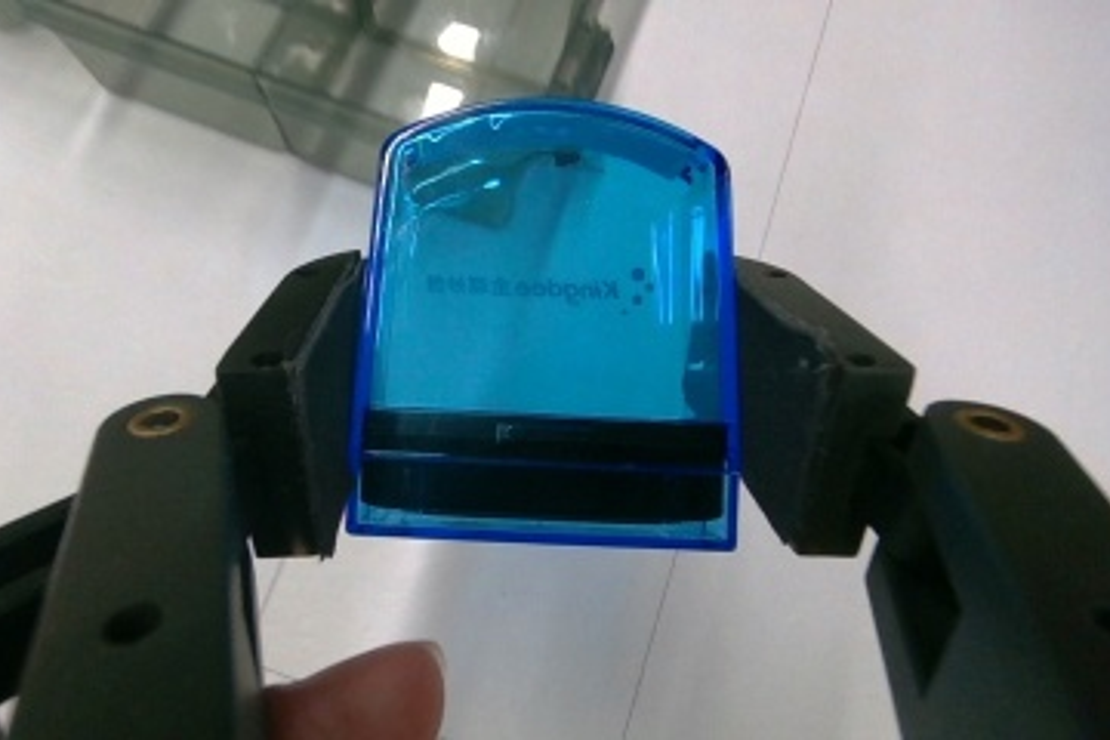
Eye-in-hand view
camera to the blue case distance pls
[a] 3.1 inches [b] 1.9 inches
Answer: [a] 3.1 inches
gripper aperture needed for the blue case?
[a] 1.8 inches [b] 1.1 inches
Answer: [a] 1.8 inches
